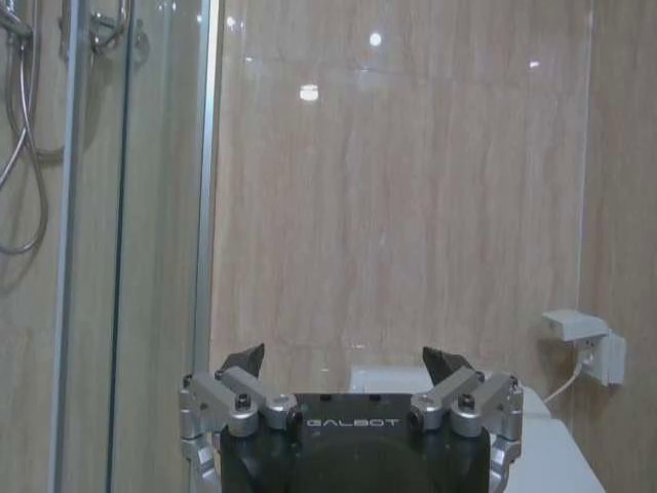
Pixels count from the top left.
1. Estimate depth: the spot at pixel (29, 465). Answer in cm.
85.6 cm
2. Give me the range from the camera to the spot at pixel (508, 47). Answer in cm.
95.8 cm
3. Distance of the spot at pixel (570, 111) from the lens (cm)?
97.0 cm
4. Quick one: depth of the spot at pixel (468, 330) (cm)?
93.5 cm
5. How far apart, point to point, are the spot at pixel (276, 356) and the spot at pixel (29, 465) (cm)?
65.5 cm
